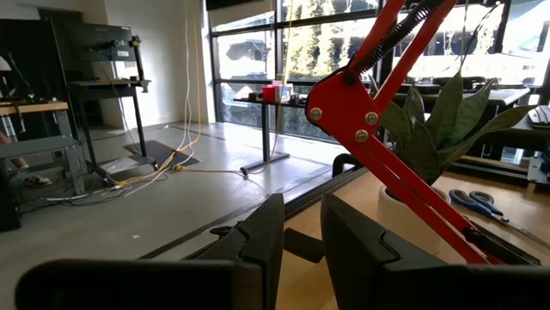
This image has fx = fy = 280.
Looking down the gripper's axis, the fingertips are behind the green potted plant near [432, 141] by 25.5 cm.
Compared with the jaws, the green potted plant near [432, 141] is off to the right.
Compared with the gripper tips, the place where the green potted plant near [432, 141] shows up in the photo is higher.
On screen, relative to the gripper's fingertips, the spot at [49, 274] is lower.
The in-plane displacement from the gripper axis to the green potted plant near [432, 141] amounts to 19.3 cm to the right and 4.9 cm down.
